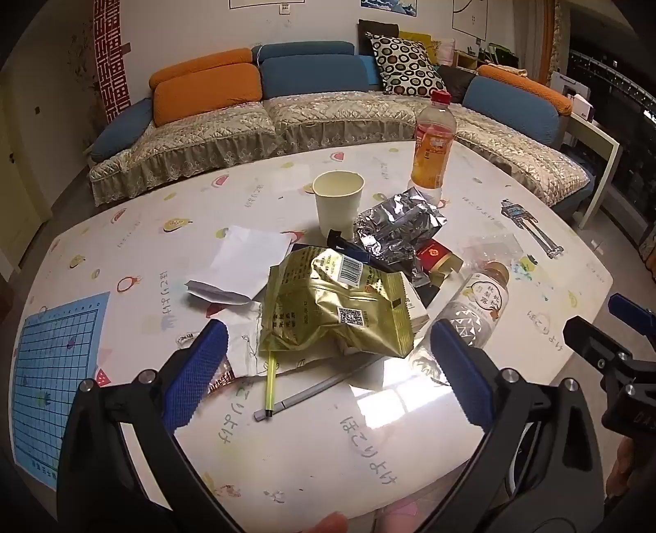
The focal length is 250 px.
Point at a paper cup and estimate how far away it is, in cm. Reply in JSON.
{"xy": [338, 210], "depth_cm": 32.8}
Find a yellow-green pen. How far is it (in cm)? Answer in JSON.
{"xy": [269, 402], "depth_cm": 20.7}
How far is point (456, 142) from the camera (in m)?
0.731
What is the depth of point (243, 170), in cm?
55.5
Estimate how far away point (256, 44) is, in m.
1.336
